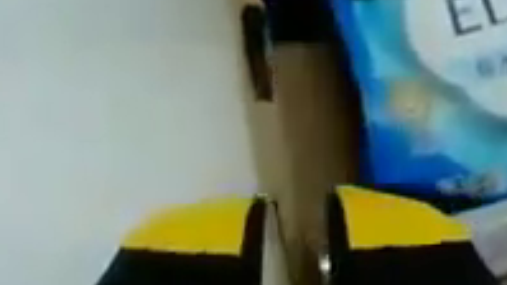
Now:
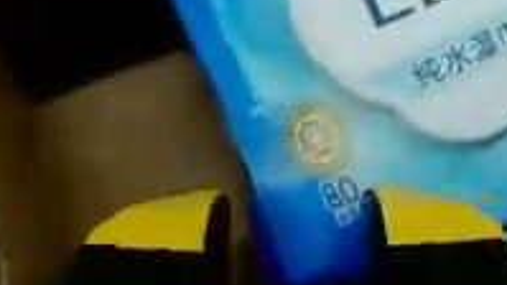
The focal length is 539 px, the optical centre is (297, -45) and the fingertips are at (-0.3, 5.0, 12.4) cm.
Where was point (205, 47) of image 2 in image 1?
[346, 35]
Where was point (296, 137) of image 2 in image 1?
[396, 100]
